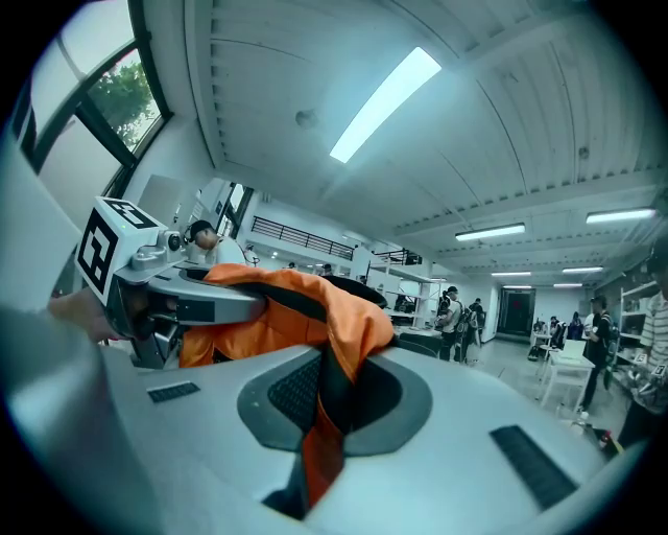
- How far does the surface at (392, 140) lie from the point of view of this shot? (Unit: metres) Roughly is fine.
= 1.4
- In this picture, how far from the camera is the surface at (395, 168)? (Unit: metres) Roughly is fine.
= 1.8
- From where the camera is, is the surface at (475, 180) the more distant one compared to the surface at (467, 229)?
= No.
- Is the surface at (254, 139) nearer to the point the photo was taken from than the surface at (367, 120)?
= No.
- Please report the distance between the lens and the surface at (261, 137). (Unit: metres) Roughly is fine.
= 1.6
